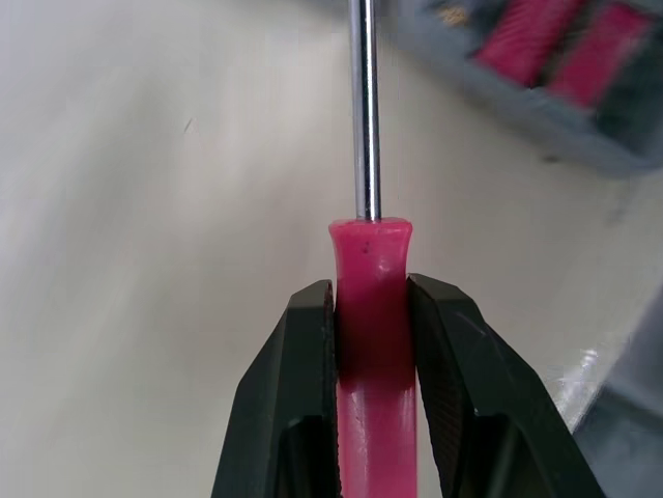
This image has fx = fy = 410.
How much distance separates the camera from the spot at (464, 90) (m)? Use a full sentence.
The depth of the spot at (464, 90) is 0.16 m.
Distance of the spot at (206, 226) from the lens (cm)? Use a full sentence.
The spot at (206, 226) appears at a camera distance of 17 cm.
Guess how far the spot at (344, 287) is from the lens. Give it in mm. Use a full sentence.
Along the camera's viewing axis, the spot at (344, 287) is 91 mm out.
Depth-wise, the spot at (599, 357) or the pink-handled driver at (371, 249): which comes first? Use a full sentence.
Measured from the camera, the closer of the spot at (599, 357) and the pink-handled driver at (371, 249) is the pink-handled driver at (371, 249).
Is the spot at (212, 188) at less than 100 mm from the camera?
no
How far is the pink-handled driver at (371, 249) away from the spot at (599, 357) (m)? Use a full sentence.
The real-world distance between the pink-handled driver at (371, 249) and the spot at (599, 357) is approximately 0.12 m.
